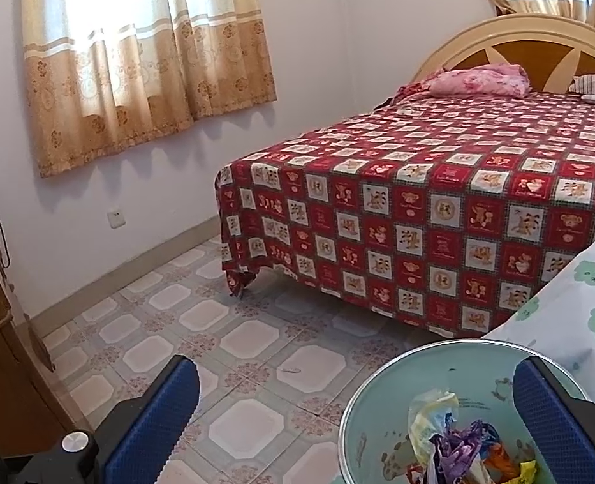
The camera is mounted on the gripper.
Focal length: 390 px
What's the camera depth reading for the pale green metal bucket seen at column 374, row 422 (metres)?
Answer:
Measured from the camera, the pale green metal bucket seen at column 374, row 422 is 0.36 m away.
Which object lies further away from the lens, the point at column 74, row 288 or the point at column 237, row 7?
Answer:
Between the point at column 74, row 288 and the point at column 237, row 7, the object deeper in the scene is the point at column 237, row 7.
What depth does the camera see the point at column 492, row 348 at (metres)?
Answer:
Looking through the camera, the point at column 492, row 348 is about 0.35 m away.
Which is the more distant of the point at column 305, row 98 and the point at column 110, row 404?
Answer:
Given the point at column 305, row 98 and the point at column 110, row 404, the farther one from the lens is the point at column 305, row 98.
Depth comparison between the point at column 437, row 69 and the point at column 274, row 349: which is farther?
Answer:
Between the point at column 274, row 349 and the point at column 437, row 69, the one that lies farther from the camera is the point at column 437, row 69.
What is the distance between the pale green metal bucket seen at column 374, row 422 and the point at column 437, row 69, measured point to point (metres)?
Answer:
The estimated distance from the point at column 437, row 69 to the pale green metal bucket seen at column 374, row 422 is 2.82 m.
